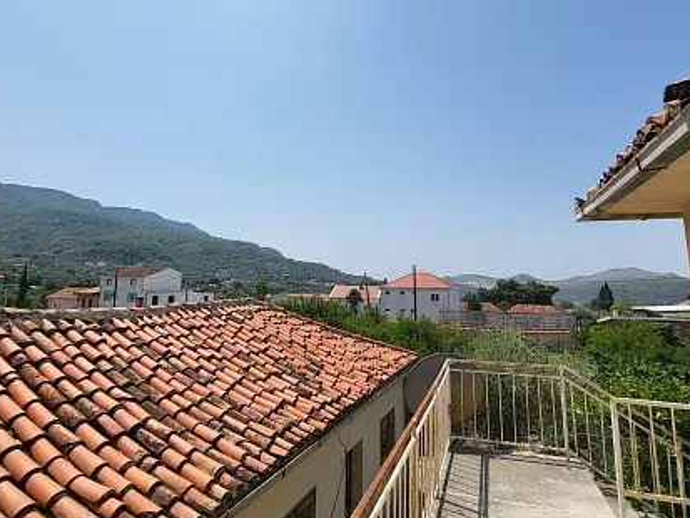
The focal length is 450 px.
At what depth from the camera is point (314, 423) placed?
5.45 m

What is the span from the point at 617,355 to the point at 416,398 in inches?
310

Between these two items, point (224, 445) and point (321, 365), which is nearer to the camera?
point (224, 445)

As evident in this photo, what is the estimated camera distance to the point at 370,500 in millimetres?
2308

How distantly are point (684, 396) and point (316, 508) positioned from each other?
20.5 ft

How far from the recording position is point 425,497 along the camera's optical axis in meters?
3.96

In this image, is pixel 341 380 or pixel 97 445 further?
pixel 341 380

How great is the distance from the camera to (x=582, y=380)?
227 inches

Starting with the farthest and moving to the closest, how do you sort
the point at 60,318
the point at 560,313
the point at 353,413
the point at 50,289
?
the point at 50,289 > the point at 560,313 > the point at 353,413 > the point at 60,318

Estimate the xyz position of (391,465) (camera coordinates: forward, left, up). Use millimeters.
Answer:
(2790, -270, -1208)

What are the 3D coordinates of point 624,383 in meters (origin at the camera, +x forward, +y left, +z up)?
(9.00, -5.31, -2.34)

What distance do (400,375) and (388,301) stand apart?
206ft

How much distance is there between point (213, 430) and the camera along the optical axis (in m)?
4.44

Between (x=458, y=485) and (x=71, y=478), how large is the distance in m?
3.67

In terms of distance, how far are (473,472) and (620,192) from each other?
358cm

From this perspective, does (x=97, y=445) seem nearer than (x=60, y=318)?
Yes

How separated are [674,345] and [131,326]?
65.9 feet

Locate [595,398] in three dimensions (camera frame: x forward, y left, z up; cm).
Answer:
(537, -284, -156)

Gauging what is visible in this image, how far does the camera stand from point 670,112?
89.5 inches

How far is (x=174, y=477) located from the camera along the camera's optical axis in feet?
11.6

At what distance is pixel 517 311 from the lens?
192 ft

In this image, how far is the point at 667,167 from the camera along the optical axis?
9.28 ft

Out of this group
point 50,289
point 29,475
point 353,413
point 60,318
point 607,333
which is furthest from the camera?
point 50,289
